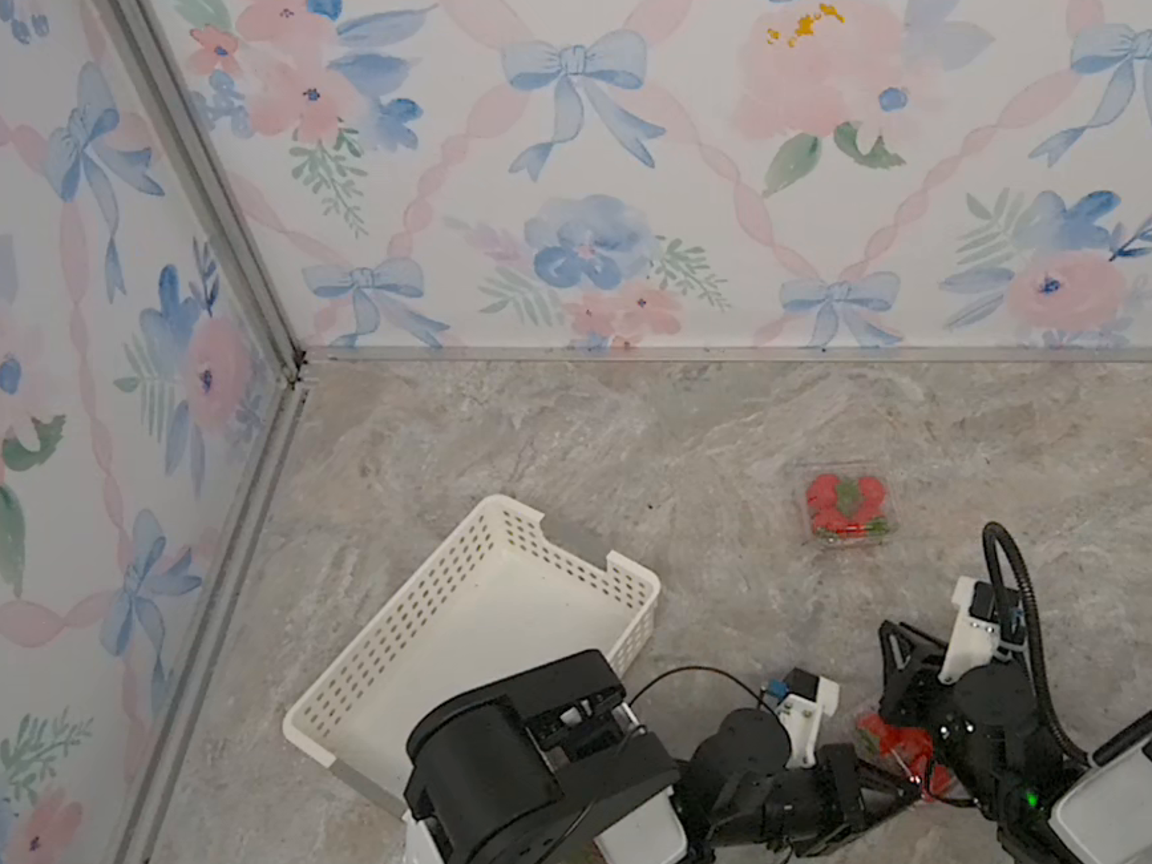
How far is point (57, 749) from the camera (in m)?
0.837
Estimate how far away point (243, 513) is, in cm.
114.1
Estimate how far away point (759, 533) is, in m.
1.077
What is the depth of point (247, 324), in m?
1.187
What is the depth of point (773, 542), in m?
1.065
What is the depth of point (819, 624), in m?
1.004
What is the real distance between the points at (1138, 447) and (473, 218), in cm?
80.6
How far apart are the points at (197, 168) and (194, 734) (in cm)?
56.9
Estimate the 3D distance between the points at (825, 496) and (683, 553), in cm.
16.4
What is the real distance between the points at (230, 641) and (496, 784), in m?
0.607
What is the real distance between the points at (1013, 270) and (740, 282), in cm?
32.6
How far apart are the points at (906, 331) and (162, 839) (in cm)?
96.3
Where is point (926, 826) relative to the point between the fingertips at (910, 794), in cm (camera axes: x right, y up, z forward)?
1.6, -3.2, 1.0
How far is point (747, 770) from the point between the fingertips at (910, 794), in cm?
21.7
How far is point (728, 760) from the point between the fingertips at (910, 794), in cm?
22.8
